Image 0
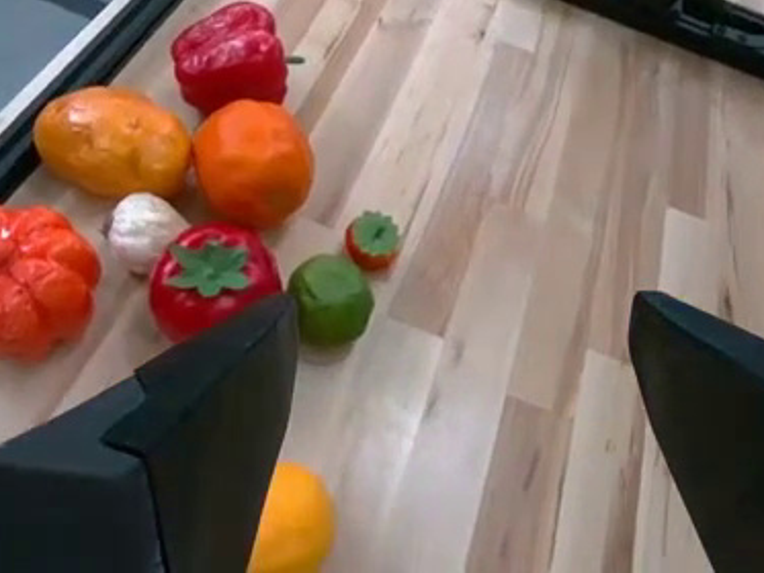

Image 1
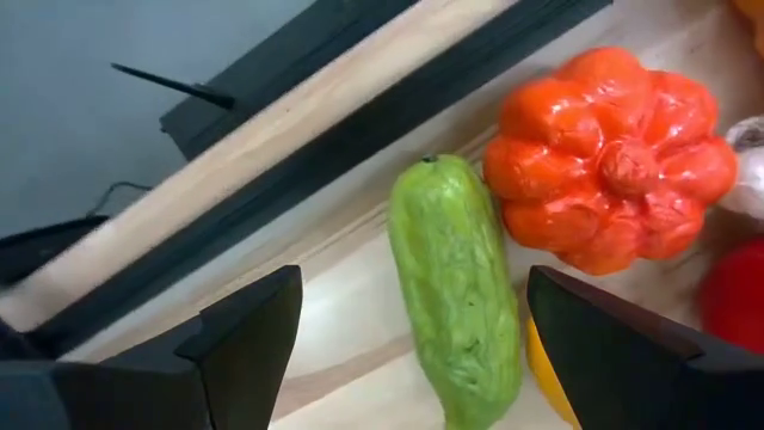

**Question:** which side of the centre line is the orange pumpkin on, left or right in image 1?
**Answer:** right

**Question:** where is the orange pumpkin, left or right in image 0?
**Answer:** left

